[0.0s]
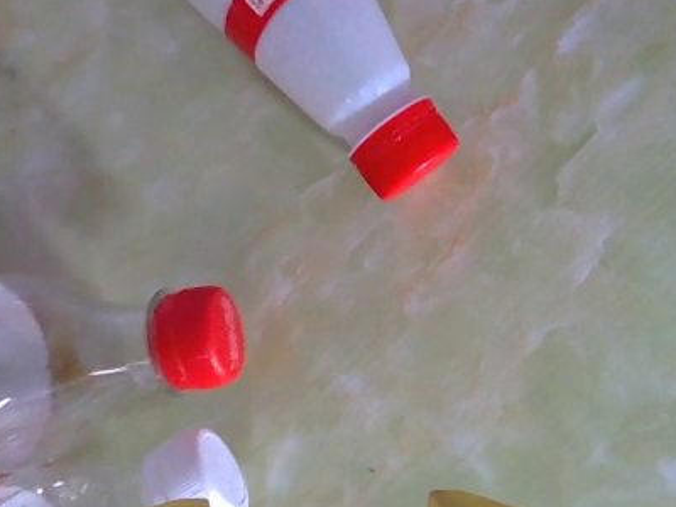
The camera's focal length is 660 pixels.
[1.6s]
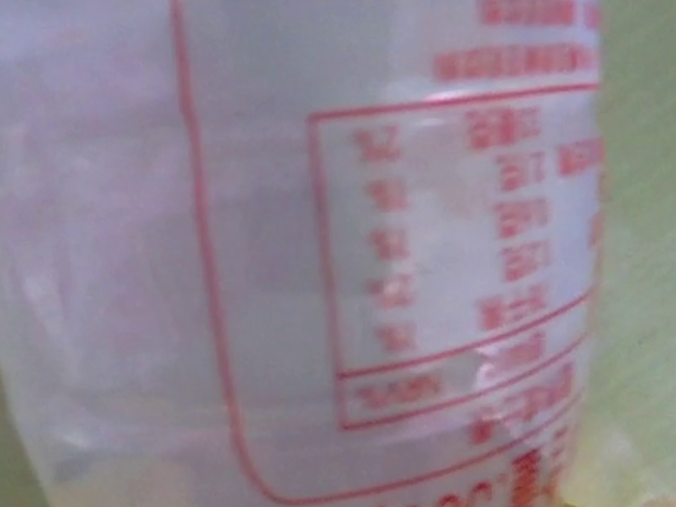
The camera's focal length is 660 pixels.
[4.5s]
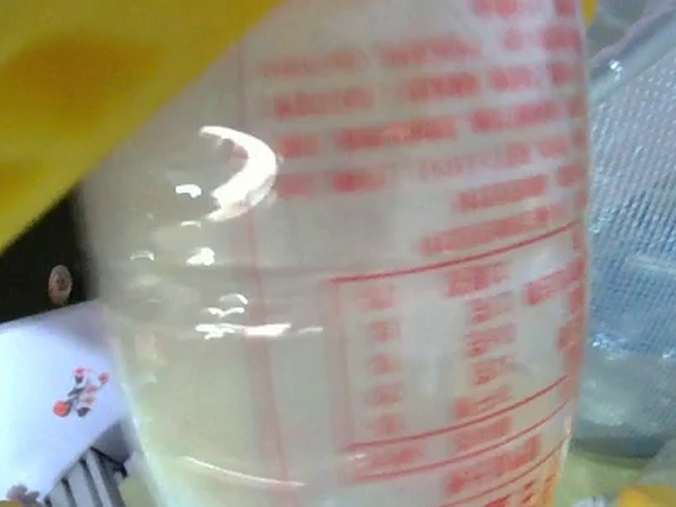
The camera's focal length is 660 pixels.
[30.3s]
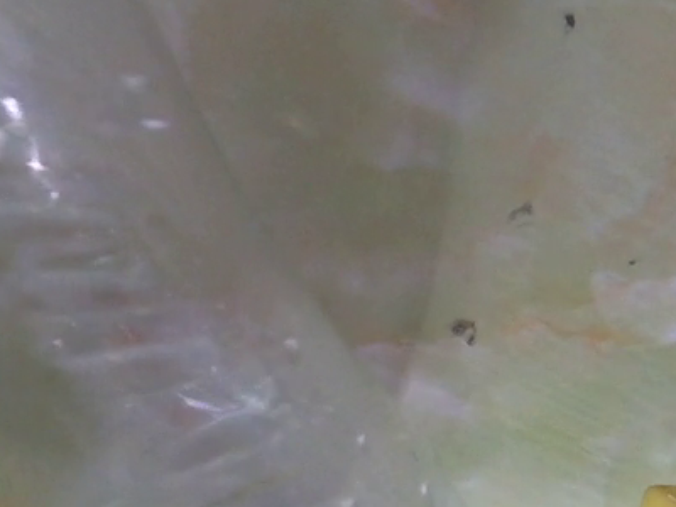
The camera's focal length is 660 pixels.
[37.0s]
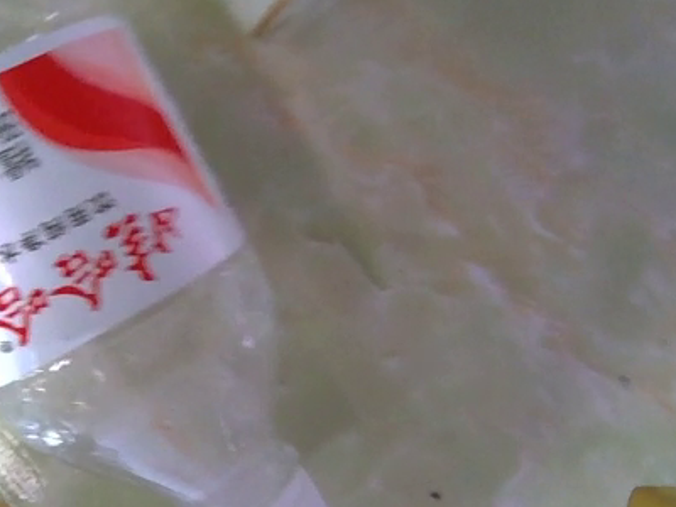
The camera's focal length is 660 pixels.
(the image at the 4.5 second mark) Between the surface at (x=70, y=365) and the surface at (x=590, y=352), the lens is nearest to the surface at (x=590, y=352).
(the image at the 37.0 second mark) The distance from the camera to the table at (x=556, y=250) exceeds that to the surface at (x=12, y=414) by 0.088 m.
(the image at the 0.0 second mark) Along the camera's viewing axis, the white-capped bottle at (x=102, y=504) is 0.225 m out.
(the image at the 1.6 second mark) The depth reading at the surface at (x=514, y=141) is 0.064 m.
